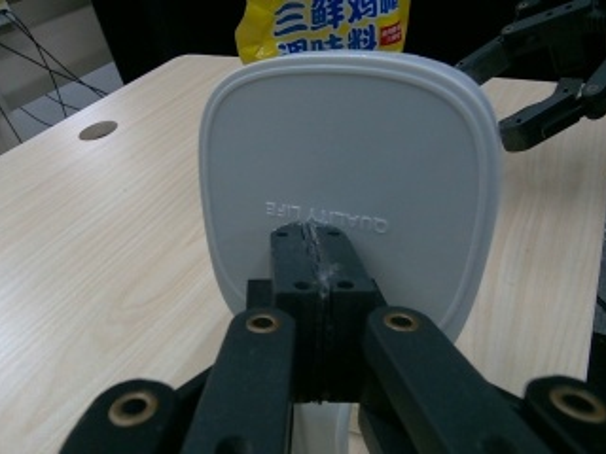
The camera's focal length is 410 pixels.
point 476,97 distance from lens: 9 cm.
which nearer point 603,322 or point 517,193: Point 517,193.
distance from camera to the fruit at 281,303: Not visible.
